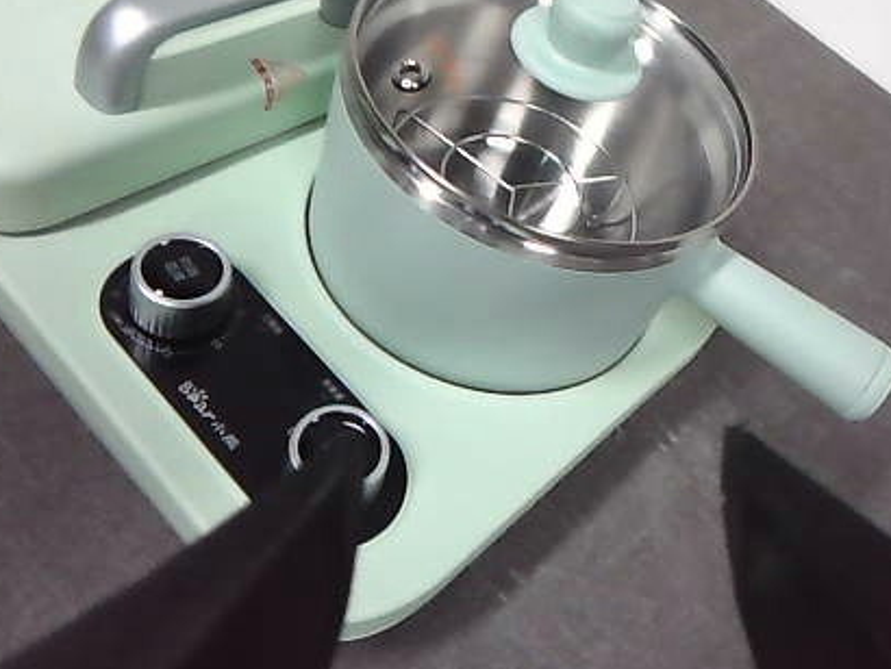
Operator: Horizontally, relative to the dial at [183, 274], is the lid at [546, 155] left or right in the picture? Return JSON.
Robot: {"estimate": "right"}
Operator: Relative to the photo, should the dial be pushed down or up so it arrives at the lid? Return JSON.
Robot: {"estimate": "up"}
